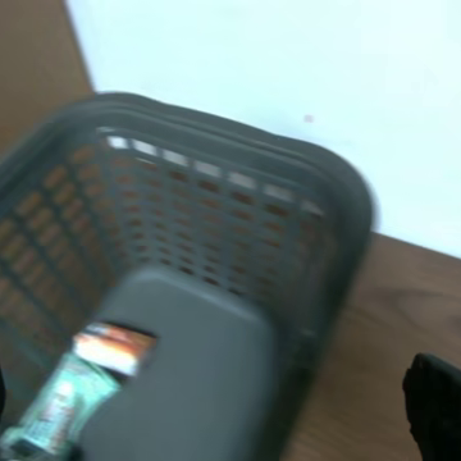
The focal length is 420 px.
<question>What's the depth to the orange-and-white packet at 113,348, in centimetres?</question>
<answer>around 45.5 cm</answer>
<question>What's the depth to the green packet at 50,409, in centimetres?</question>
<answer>around 43.3 cm</answer>
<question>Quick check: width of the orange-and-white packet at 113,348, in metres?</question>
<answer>around 0.049 m</answer>
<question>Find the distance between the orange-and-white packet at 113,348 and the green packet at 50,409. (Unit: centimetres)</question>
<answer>around 8.7 cm</answer>
